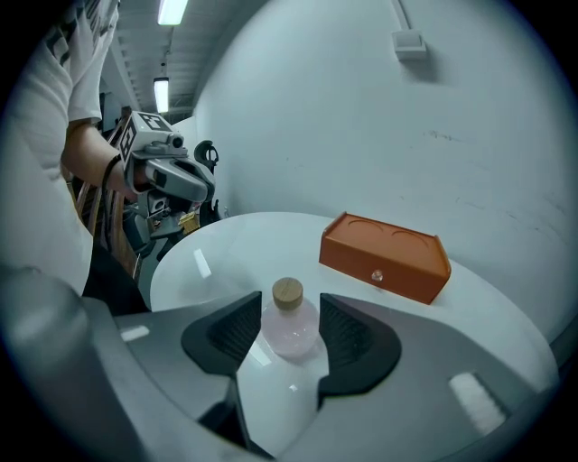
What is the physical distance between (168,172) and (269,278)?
25.5 centimetres

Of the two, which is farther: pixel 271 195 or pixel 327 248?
pixel 271 195

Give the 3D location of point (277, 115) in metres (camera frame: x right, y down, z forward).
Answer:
(-0.063, -0.573, 0.587)

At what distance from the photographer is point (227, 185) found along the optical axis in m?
1.451

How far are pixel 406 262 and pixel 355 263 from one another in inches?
3.86

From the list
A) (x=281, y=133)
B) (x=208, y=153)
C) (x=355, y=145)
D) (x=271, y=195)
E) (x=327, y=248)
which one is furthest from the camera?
(x=208, y=153)

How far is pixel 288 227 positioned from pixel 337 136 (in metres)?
0.379

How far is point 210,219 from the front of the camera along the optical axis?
3.349 ft

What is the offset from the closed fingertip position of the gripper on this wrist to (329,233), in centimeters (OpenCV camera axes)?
(9.3, -4.0, 18.5)

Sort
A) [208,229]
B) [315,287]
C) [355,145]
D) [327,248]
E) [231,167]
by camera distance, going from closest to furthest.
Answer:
[315,287], [327,248], [355,145], [208,229], [231,167]

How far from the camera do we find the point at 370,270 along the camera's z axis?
0.239m

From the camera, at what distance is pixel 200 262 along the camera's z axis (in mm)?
317

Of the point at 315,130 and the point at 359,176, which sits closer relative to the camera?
the point at 359,176

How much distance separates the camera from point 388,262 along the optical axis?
0.699 ft

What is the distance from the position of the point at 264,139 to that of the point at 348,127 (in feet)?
1.715

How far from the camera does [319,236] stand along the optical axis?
0.420m

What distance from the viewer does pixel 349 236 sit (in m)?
0.280

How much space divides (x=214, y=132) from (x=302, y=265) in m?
1.844

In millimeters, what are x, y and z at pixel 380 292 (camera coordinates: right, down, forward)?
(180, 130, 226)

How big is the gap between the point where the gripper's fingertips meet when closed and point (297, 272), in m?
0.192

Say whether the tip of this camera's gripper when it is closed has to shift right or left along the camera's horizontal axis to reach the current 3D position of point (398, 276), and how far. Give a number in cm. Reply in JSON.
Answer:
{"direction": "right", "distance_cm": 20.9}

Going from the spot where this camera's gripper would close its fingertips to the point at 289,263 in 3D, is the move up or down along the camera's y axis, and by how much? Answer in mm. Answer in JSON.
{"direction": "down", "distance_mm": 33}

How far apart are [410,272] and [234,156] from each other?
134.9 cm

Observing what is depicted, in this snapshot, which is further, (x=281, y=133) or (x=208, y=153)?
(x=208, y=153)

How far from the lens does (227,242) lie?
40.0cm

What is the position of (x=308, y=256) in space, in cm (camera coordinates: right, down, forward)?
(4.7, 7.5, 33.9)

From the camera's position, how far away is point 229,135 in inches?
41.16
